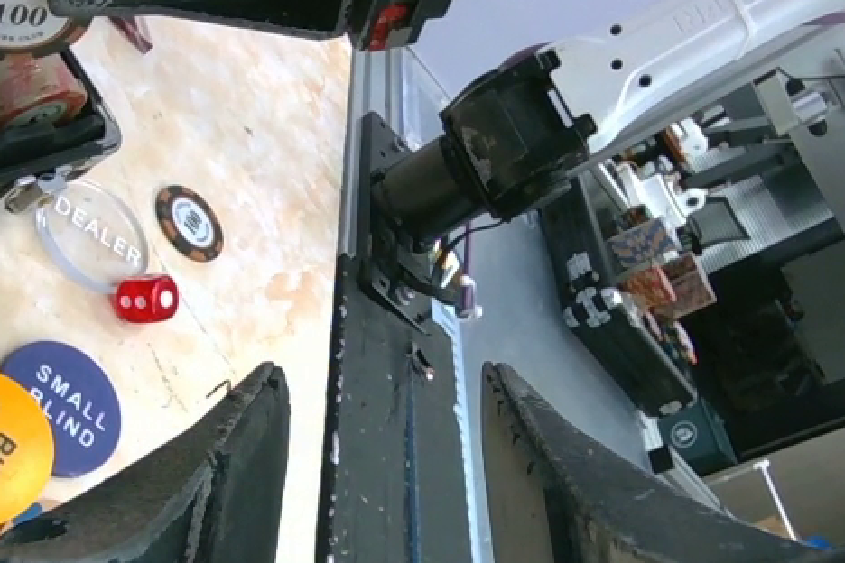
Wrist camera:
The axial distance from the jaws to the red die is 11 centimeters.
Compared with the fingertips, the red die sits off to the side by 9 centimeters to the left.
